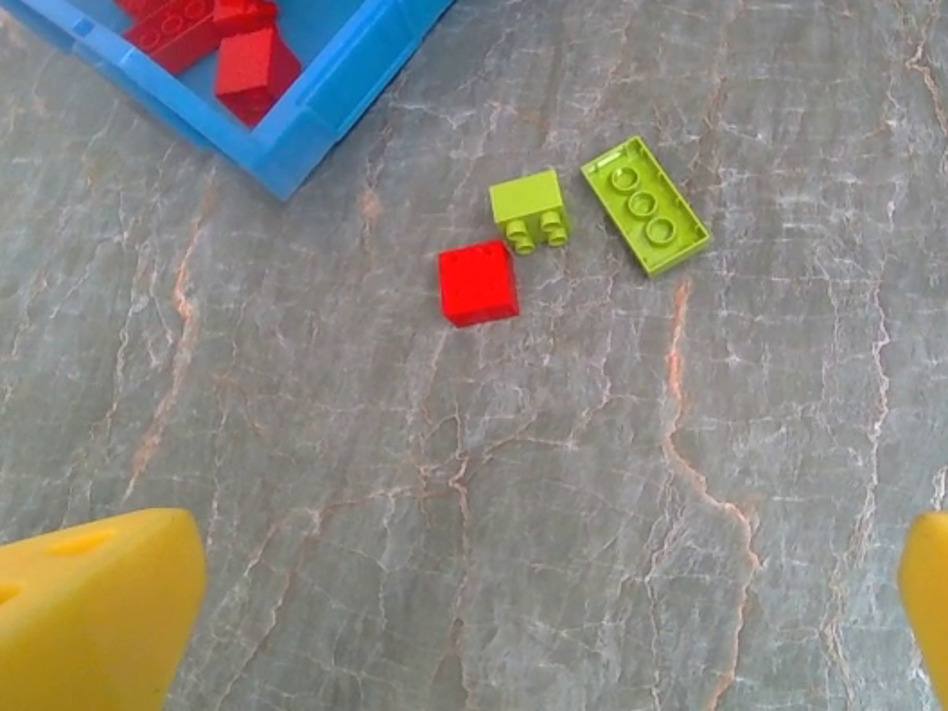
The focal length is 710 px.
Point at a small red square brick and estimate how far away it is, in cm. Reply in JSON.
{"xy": [478, 282], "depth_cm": 32.0}
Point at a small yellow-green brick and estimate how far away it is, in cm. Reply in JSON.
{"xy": [528, 209], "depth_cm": 31.5}
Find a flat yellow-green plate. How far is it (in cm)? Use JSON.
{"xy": [647, 205], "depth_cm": 33.0}
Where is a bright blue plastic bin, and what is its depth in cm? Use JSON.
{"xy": [316, 119], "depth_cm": 34.3}
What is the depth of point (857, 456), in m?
0.280
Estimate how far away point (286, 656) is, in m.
0.298
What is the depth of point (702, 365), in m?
0.305
